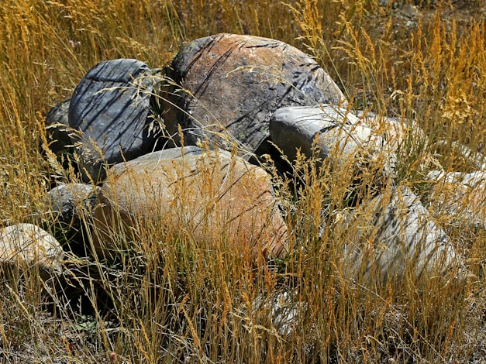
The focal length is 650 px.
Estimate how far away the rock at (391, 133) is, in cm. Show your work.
Endpoints: (361, 122), (425, 136)
Actual size ≈ 30.8 cm
Size in pixels = √((425 − 361)² + (136 − 122)²) = 66 px
Distance from the camera = focal length × actual size ÷ size in pixels = 650 × 30.8 ÷ 66 = 303.3 cm
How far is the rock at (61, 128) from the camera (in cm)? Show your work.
Endpoints: (56, 104), (66, 164)
Actual size ≈ 34.5 cm
Size in pixels = √((66 − 56)² + (164 − 104)²) = 61 px
Distance from the camera = focal length × actual size ÷ size in pixels = 650 × 34.5 ÷ 61 = 367.6 cm
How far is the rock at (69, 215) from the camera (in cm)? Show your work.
Endpoints: (78, 183), (79, 256)
Actual size ≈ 33.9 cm
Size in pixels = √((79 − 78)² + (256 − 183)²) = 73 px
Distance from the camera = focal length × actual size ÷ size in pixels = 650 × 33.9 ÷ 73 = 301.8 cm
